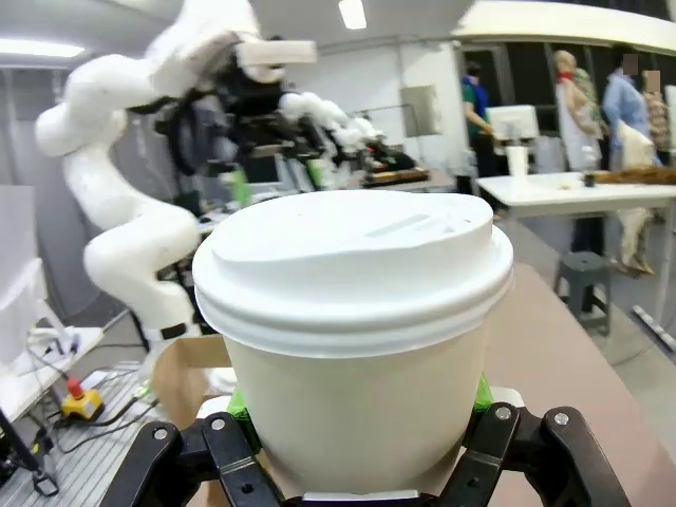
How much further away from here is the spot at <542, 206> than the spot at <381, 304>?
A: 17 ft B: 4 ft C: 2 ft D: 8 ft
B
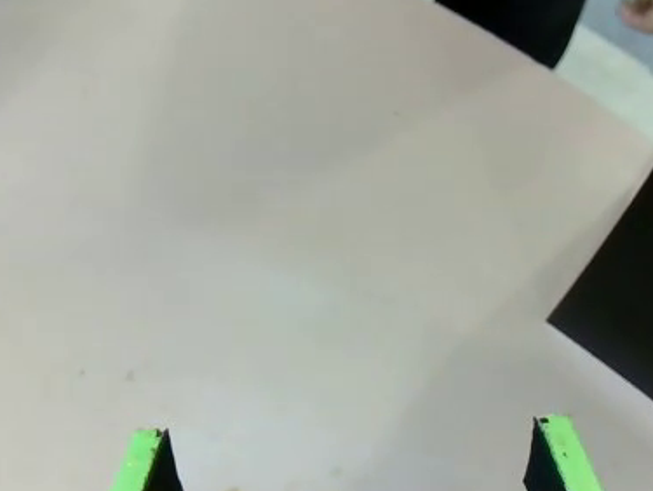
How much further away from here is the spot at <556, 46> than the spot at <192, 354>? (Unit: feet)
1 ft
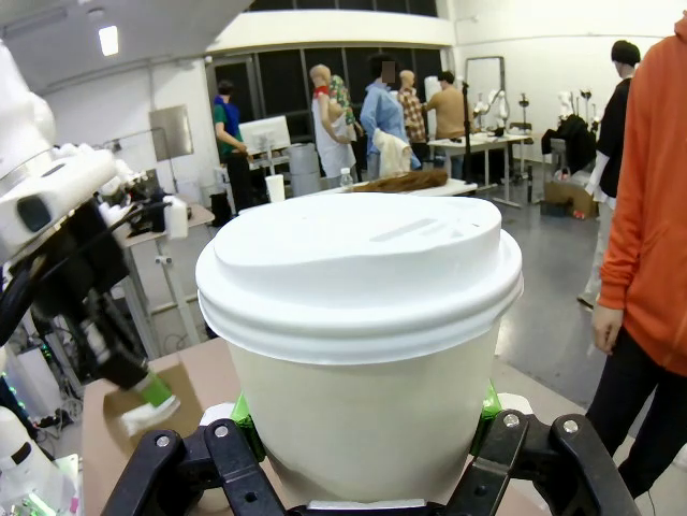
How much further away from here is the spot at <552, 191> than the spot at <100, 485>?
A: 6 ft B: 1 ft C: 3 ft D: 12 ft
D
